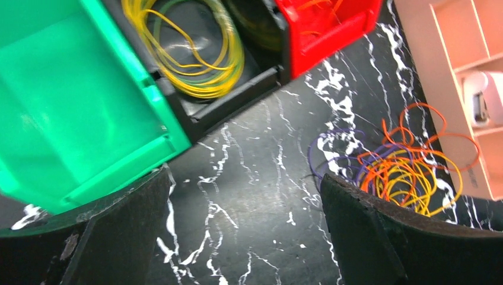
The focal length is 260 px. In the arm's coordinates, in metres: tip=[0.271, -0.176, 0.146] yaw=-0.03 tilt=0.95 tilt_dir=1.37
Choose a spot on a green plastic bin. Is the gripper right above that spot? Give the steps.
Green plastic bin: pixel (91, 129)
Spot straight below the gripper: (216, 167)
Gap right in the image ≈ -0.123 m
Gap up in the image ≈ 0.038 m
Image right, in the arm's axes = (cos(yaw), sin(yaw)) = (cos(-0.03), sin(-0.03)) = (1.000, -0.030)
Image up, in the arm's axes = (-sin(yaw), cos(yaw)) = (0.030, 1.000)
Move = gap right * image right + gap up * image up = -0.123 * (1.000, -0.030) + 0.038 * (0.030, 1.000) = (-0.122, 0.042) m
Goal = tip + move = (0.271, -0.176) + (-0.122, 0.042) = (0.149, -0.134) m
Distance to move = sqrt((-0.122)^2 + 0.042^2) = 0.129 m
Lined up (within 0.02 m)? 0.129 >= 0.02, so no
